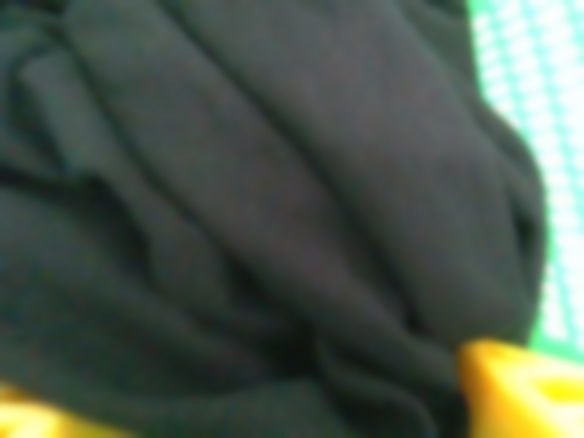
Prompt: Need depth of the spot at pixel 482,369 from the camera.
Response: roughly 0.070 m

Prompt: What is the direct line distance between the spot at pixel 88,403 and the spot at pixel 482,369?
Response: roughly 0.073 m

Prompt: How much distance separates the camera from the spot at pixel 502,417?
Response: roughly 0.062 m

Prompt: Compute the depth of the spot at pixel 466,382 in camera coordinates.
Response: roughly 0.074 m

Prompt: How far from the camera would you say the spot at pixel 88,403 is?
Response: roughly 0.060 m

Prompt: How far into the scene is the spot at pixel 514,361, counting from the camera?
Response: roughly 0.073 m

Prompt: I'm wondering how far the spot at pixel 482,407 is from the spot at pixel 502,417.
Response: roughly 0.006 m

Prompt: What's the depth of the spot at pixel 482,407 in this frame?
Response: roughly 0.068 m

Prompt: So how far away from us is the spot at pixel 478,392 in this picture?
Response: roughly 0.069 m

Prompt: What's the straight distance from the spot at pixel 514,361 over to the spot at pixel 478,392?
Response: roughly 0.011 m

